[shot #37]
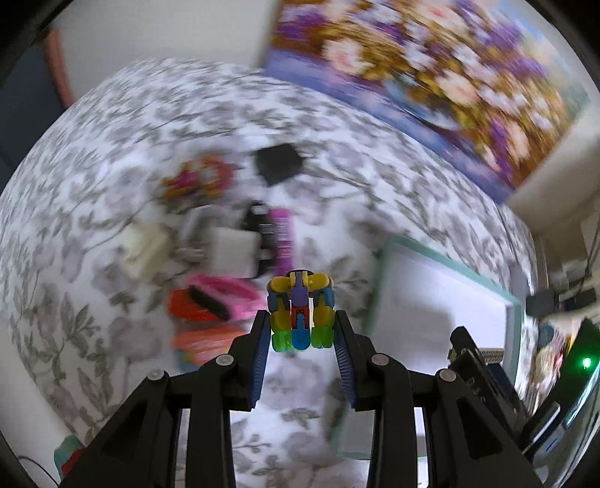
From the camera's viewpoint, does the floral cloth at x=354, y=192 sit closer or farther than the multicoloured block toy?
farther
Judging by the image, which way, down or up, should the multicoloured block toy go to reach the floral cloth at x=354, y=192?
up
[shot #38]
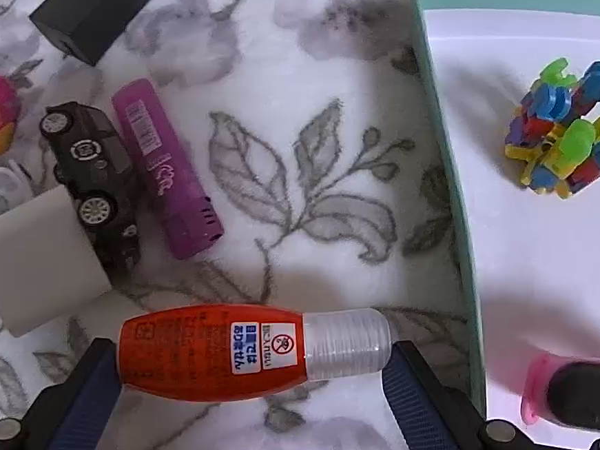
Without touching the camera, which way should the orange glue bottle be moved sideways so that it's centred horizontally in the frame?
right
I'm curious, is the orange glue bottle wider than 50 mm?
no
